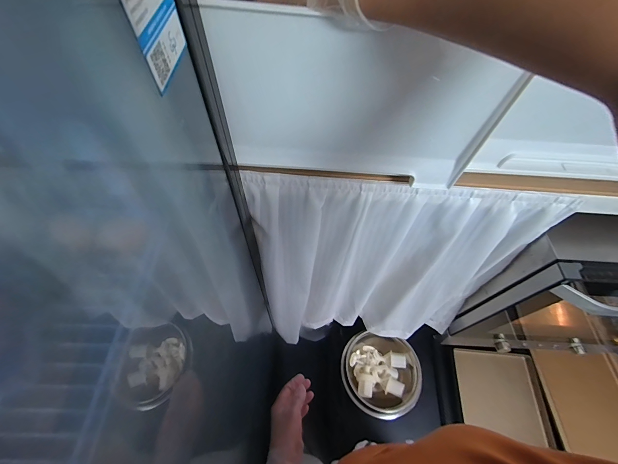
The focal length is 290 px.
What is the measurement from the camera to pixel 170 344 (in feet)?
3.052

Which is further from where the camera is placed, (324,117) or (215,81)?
(324,117)

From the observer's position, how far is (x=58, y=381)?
0.964 ft

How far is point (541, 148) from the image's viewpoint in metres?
0.459

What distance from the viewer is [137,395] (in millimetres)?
811

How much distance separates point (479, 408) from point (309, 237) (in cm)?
87.6

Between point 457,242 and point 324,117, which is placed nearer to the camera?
point 324,117

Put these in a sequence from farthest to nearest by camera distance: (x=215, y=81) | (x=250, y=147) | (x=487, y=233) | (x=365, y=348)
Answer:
(x=365, y=348)
(x=487, y=233)
(x=250, y=147)
(x=215, y=81)

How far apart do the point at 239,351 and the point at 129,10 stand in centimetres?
98.6

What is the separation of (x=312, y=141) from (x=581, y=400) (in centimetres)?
138.3

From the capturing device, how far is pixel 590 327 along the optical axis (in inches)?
34.77

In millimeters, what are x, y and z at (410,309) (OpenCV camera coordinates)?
(282, 216, 801)

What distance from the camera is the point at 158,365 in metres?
0.866

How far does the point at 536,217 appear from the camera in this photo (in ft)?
1.713

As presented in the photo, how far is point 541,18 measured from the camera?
6.06 inches

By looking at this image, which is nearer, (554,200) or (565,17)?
(565,17)

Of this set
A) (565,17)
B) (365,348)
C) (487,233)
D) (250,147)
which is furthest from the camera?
(365,348)

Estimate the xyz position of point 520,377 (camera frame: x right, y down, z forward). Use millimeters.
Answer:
(760, 522, 1038)

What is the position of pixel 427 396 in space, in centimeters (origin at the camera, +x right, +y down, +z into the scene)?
(41.6, 57.5, 101.2)

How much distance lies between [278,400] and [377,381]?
591 millimetres

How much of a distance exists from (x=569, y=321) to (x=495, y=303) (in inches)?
18.20

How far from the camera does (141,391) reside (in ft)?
2.686

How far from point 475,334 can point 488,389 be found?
0.779 ft
